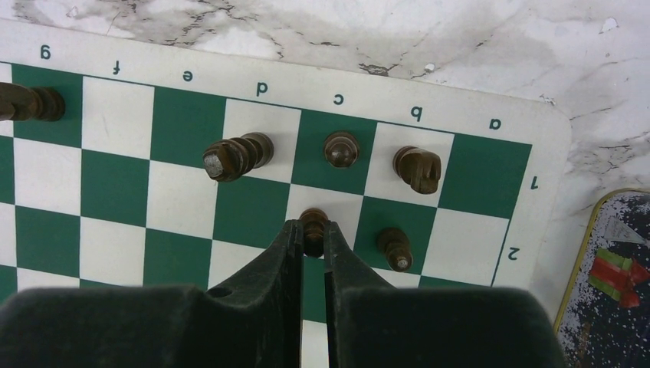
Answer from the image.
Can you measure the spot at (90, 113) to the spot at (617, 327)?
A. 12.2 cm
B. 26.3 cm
B.
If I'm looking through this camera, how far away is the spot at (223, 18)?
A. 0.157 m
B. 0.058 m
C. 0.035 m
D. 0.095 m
A.
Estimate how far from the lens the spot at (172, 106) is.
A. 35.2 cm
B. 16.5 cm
B.
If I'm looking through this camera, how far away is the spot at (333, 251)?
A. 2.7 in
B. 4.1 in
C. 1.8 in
B.
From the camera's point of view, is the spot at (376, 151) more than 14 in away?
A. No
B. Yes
A.
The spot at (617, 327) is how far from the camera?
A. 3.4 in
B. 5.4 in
B.
